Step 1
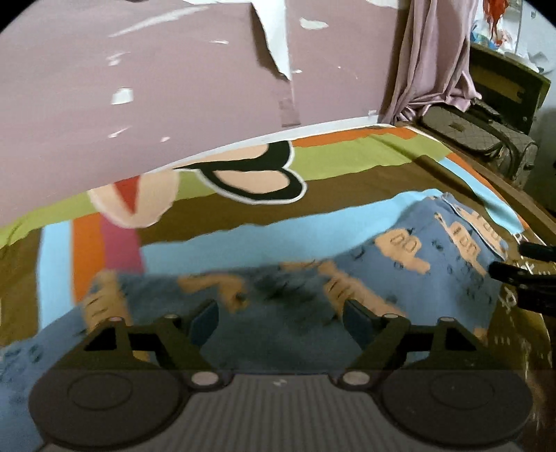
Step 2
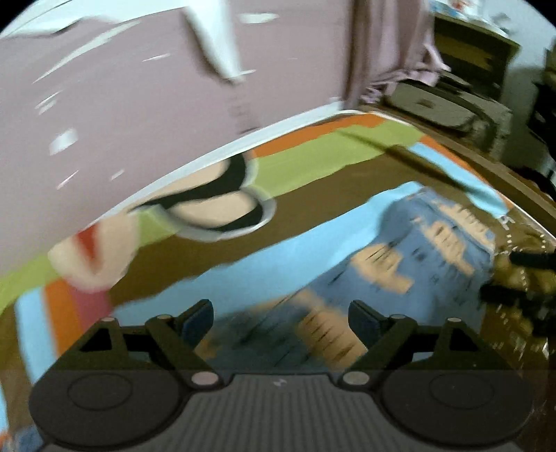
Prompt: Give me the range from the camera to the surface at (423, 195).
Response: Approx. 29 centimeters

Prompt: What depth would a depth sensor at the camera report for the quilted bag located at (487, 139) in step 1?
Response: Approx. 42 centimeters

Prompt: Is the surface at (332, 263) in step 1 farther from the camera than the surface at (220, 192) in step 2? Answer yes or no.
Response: No

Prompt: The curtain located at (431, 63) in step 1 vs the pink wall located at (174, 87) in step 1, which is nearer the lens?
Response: The pink wall

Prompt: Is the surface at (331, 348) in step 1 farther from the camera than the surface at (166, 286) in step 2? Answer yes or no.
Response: No

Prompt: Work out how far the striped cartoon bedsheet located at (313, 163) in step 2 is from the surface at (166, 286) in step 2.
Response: Approx. 25 centimeters

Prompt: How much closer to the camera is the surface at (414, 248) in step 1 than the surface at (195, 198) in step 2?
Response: 6 centimeters

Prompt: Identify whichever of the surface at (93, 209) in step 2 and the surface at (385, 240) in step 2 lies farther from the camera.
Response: The surface at (93, 209) in step 2

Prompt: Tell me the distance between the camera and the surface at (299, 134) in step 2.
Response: Approx. 39 centimeters

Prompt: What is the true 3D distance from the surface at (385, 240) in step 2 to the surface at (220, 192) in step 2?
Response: Approx. 20 centimeters

